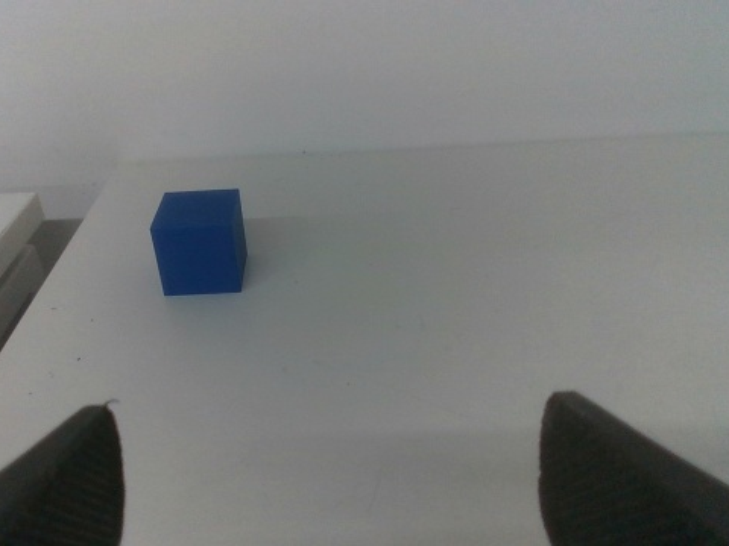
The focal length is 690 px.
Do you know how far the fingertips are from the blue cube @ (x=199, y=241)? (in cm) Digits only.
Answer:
30.3
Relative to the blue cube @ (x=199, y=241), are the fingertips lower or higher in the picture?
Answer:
lower
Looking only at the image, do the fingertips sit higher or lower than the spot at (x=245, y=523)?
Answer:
higher
